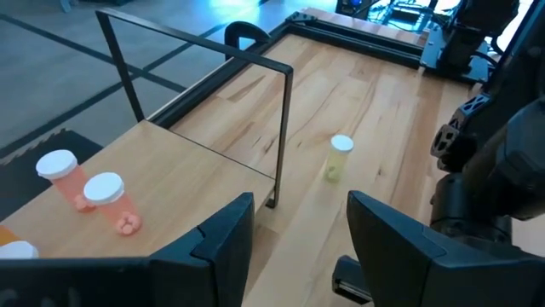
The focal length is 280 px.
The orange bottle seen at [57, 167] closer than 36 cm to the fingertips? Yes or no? Yes
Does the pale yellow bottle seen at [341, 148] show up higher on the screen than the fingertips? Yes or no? Yes
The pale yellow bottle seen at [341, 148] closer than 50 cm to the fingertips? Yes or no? Yes
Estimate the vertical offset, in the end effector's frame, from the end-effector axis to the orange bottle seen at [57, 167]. Down by 2.8 cm
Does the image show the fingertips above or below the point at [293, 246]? Above
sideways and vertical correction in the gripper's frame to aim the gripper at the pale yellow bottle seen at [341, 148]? Right by 6.5 cm, down by 4.5 cm
